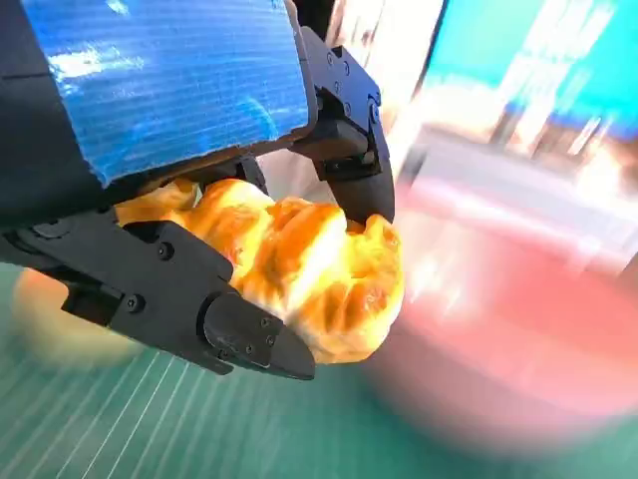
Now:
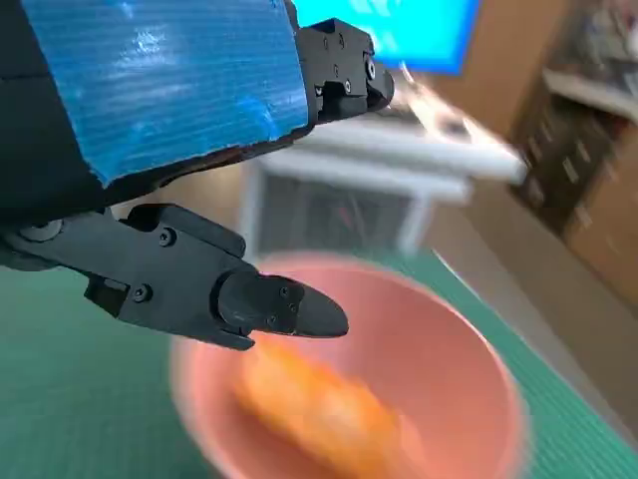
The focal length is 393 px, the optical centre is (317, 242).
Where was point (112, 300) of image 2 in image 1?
on the gripper
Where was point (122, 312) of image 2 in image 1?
on the gripper
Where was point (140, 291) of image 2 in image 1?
on the gripper
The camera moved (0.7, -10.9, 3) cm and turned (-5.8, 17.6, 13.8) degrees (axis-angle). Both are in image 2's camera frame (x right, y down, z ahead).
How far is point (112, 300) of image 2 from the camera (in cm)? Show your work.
Match in image 1: it moves with the camera, so can't triangulate
Estimated depth ≈ 7.7 cm
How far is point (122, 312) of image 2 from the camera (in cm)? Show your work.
Match in image 1: it moves with the camera, so can't triangulate
Estimated depth ≈ 7.5 cm
